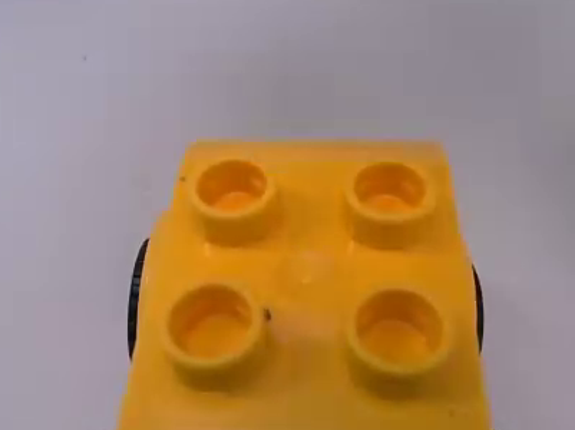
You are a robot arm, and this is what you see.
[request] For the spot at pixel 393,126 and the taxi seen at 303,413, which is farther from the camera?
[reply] The spot at pixel 393,126 sits farther back.
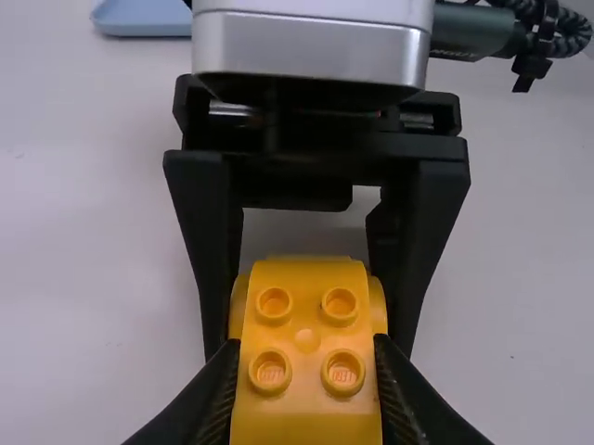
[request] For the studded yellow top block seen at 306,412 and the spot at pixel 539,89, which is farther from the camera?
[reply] The spot at pixel 539,89 sits farther back.
